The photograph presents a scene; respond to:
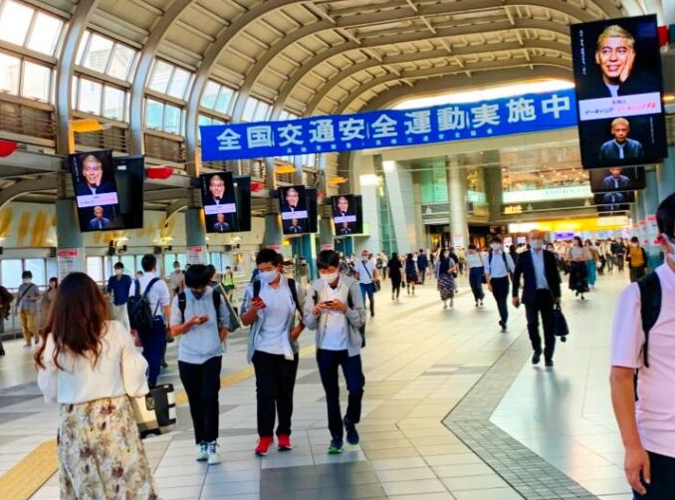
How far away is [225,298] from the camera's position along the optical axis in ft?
26.2

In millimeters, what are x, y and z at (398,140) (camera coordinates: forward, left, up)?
(24314, -1589, 2835)

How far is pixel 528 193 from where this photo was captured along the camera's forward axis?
64.1 metres

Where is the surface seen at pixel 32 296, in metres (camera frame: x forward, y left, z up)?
(22.19, 7.25, -1.10)

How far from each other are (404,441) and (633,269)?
19315 mm

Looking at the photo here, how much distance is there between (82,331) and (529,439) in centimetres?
452

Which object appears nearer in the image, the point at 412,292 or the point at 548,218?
the point at 412,292

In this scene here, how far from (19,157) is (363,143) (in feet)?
28.0

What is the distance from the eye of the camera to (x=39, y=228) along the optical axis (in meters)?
29.0

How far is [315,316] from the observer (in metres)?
7.89

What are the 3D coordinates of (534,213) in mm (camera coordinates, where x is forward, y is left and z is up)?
(65376, -13609, 2539)

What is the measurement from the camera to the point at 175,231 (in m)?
37.2

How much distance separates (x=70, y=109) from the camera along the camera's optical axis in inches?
968

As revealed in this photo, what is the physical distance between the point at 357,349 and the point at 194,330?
1.37m

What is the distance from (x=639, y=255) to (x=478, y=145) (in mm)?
20982

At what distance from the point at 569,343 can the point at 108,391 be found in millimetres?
11882

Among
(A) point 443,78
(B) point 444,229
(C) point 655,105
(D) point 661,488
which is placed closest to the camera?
(D) point 661,488

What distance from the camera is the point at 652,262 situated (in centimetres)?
2333

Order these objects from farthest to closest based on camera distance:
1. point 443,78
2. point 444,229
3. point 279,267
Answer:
point 444,229
point 443,78
point 279,267

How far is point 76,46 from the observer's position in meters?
24.3

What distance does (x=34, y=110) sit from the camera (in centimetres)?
2411

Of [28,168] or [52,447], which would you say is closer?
[52,447]

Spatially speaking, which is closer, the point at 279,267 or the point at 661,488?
the point at 661,488
